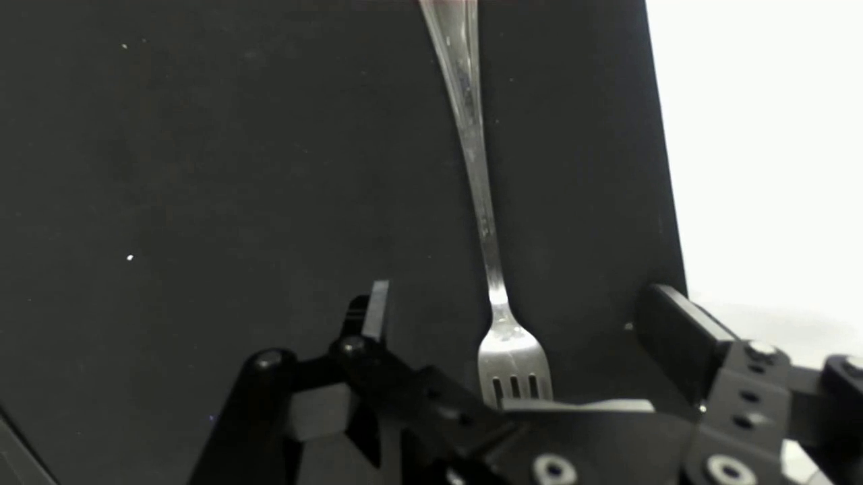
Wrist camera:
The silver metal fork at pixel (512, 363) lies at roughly 18 cm from the camera.
